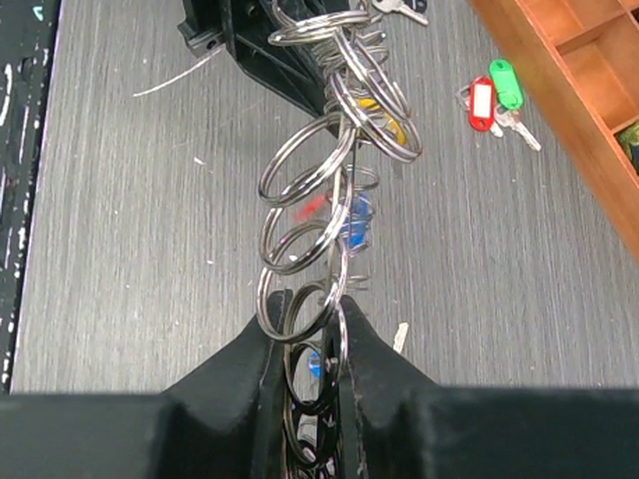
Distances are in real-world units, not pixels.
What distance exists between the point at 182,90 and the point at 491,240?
10.86 inches

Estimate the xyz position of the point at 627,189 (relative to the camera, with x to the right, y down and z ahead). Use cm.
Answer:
(24.4, -4.0, 43.2)

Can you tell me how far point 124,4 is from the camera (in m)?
0.440

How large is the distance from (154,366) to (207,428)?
0.364 metres

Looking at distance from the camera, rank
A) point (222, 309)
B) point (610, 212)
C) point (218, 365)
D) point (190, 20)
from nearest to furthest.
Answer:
point (218, 365) → point (190, 20) → point (222, 309) → point (610, 212)

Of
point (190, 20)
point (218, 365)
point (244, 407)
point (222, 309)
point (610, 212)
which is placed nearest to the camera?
point (244, 407)

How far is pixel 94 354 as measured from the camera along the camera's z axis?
380mm

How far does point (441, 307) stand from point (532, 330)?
0.077 m

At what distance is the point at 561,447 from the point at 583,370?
0.455 meters

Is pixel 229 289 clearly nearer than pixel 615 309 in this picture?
Yes

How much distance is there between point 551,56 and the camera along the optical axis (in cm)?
43.6

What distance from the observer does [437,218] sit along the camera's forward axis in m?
0.442

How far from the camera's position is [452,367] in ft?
1.368

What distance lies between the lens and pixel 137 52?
43.3 centimetres

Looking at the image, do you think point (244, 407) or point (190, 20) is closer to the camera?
point (244, 407)

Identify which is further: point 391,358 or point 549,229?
point 549,229

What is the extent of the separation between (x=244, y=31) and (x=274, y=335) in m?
0.190

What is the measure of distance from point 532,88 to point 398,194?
6.21 inches

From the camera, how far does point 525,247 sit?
0.448 m

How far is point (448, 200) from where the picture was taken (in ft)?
1.466

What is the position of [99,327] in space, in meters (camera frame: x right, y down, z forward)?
(-0.154, 0.062, 0.384)

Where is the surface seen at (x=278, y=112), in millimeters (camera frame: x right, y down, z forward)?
(-33, -102, 440)

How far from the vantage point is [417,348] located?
1.365 feet
